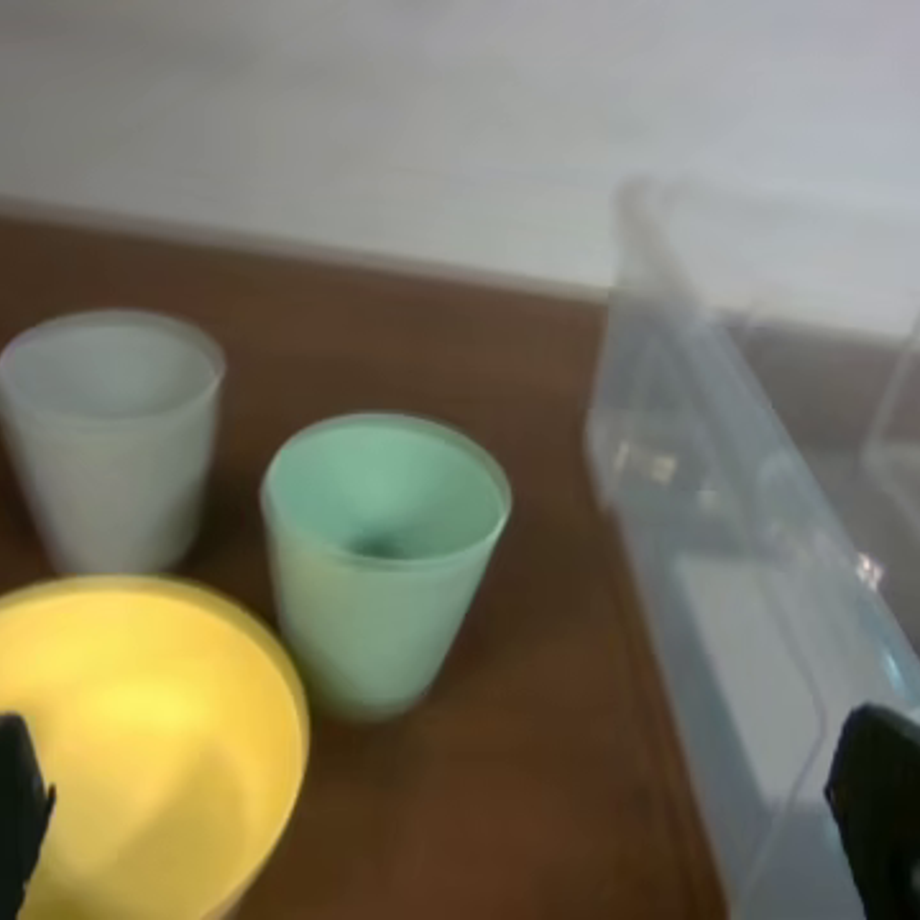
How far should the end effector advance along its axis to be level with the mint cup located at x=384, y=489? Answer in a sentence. The remaining forward travel before the fingers are even with the mint cup located at x=384, y=489 is 0.204 m.
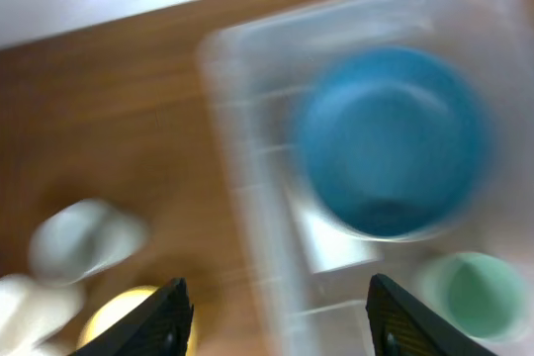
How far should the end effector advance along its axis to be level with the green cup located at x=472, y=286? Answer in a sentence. The remaining forward travel before the fingers are even with the green cup located at x=472, y=286 is 0.169 m.
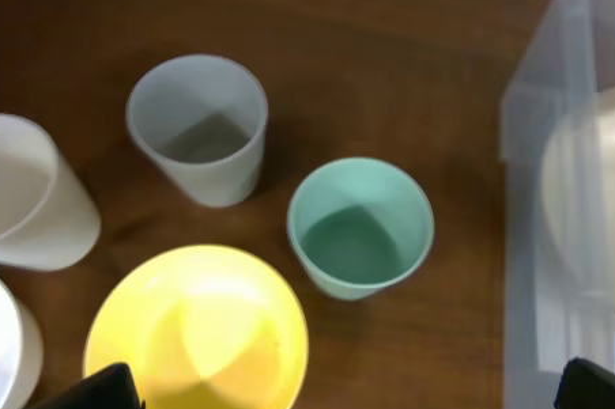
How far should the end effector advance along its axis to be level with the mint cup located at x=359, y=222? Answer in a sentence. The remaining forward travel before the fingers are even with the mint cup located at x=359, y=222 is 0.220 m.
